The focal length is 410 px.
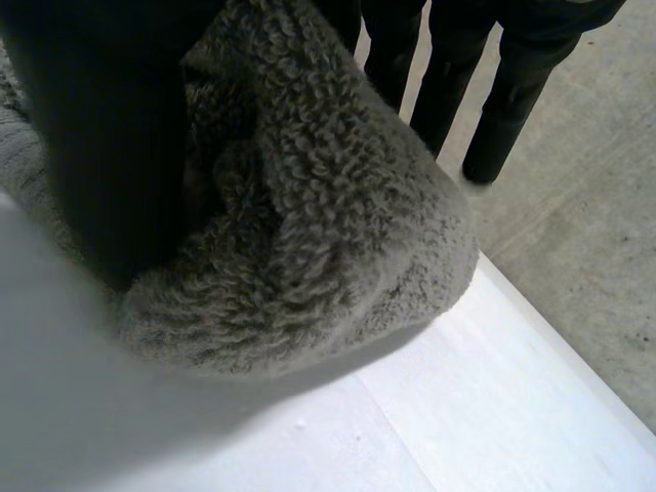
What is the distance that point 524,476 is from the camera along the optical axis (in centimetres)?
18.5

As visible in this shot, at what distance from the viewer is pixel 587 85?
1.902 ft

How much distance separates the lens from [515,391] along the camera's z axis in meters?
0.253

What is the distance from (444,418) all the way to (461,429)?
0.42 inches

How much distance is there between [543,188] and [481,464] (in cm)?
53.9

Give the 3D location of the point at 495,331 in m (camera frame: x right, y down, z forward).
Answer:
(0.136, 0.071, 0.320)

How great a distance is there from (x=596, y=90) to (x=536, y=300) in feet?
1.035

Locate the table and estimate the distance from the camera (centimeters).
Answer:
[492, 409], 21.3 centimeters

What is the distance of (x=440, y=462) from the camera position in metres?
0.156

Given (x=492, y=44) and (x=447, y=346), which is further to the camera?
(x=492, y=44)

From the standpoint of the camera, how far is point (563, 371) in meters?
0.377

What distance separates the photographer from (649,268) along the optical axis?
1.748 feet

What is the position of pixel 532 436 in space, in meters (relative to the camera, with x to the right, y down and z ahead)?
(0.115, 0.107, 0.222)

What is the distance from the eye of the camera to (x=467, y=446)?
0.566 feet

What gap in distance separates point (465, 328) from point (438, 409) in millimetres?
109

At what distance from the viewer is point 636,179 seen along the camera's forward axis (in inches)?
21.45

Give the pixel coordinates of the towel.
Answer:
[338,235]

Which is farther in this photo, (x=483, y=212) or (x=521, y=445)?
(x=483, y=212)

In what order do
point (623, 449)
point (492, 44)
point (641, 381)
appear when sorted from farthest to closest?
point (492, 44), point (641, 381), point (623, 449)
